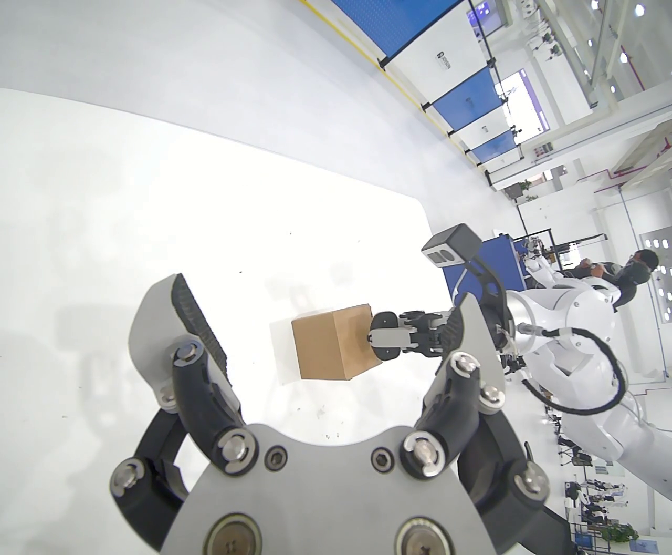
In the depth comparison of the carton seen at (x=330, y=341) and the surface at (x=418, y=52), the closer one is the carton seen at (x=330, y=341).
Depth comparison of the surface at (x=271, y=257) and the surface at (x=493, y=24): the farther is the surface at (x=493, y=24).
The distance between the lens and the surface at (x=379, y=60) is 2.9 metres.
